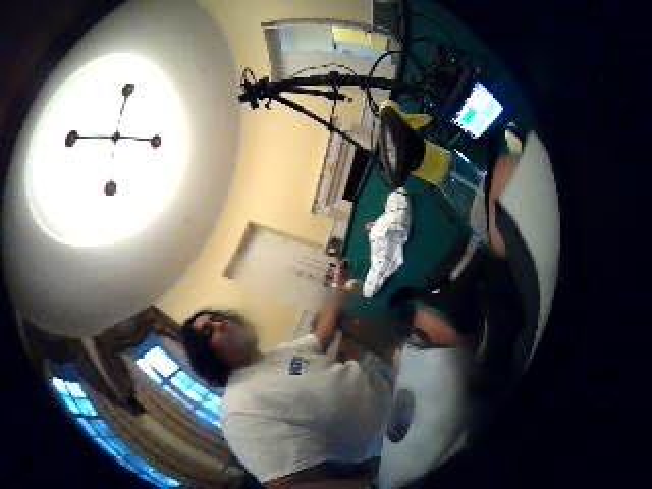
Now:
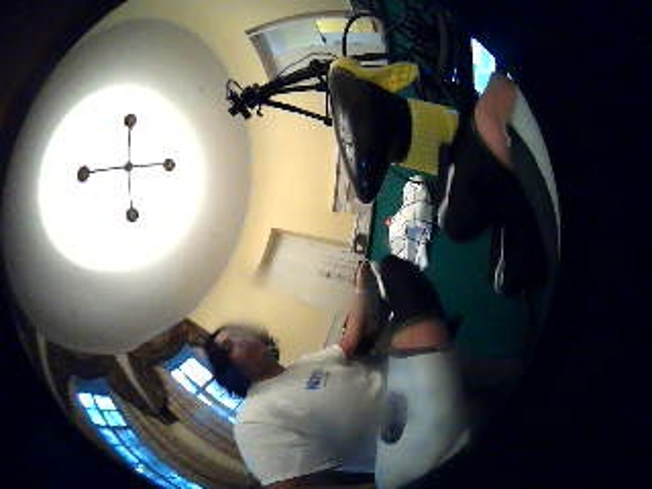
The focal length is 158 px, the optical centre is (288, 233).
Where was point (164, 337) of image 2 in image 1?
[129, 323]
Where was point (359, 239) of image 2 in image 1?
[334, 242]
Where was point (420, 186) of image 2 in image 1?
[404, 197]
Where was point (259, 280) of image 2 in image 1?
[229, 273]
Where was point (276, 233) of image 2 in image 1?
[252, 226]
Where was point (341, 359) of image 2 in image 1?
[317, 348]
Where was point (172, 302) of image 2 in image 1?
[139, 286]
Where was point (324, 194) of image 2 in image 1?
[306, 195]
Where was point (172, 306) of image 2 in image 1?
[140, 291]
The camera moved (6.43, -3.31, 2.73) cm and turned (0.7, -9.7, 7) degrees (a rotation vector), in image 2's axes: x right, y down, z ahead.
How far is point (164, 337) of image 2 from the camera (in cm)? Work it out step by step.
Same point in image 1: (129, 323)
Lens distortion: too large to triangulate
Estimated depth ≈ 205.9 cm
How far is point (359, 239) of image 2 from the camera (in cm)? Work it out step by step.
Same point in image 1: (334, 242)
Lens distortion: small
With the camera's turn undone = (334, 242) rotated by (-0.7, 9.7, -7) degrees = (366, 237)
Disparity in x = 366 - 359 = 7 px, too small to triangulate
Estimated depth ≈ 307.1 cm
